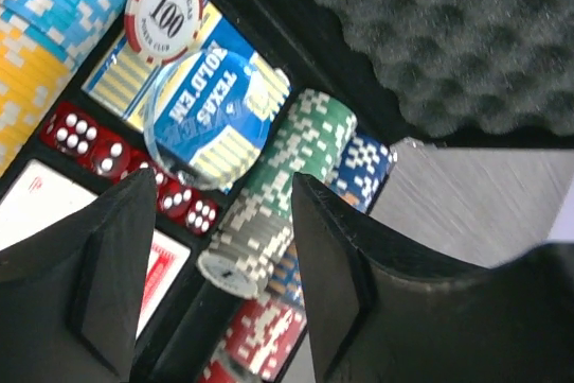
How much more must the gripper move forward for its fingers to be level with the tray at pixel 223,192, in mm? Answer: around 41mm
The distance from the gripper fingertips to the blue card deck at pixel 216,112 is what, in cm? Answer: around 6.6cm
